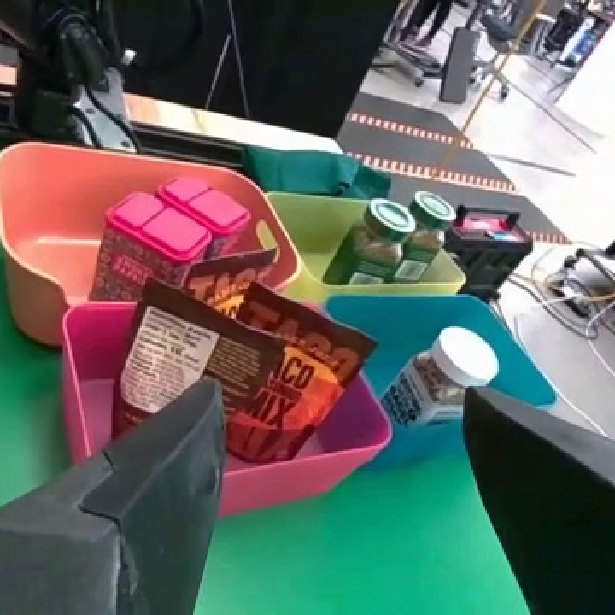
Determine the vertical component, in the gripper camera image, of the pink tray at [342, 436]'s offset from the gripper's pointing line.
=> 15.9 centimetres down
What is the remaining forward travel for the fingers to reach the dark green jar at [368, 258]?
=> Approx. 37.1 centimetres
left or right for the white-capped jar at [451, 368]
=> Right
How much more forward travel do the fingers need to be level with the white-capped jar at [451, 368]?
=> Approx. 22.8 centimetres
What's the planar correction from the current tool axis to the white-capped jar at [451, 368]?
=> 8.7 centimetres right / 10.5 centimetres down
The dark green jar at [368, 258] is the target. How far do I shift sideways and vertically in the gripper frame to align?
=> 4.8 centimetres right / 7.1 centimetres down
